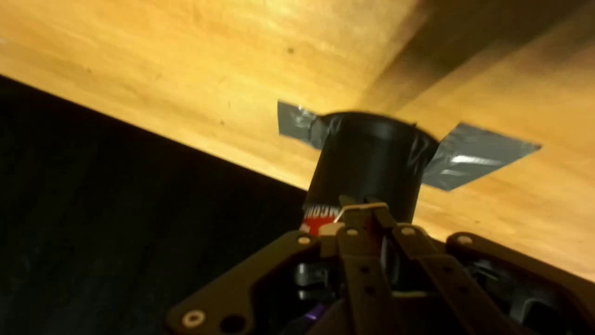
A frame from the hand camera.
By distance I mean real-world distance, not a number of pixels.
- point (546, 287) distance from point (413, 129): 14 cm
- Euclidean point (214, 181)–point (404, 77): 53 cm
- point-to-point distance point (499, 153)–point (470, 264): 15 cm
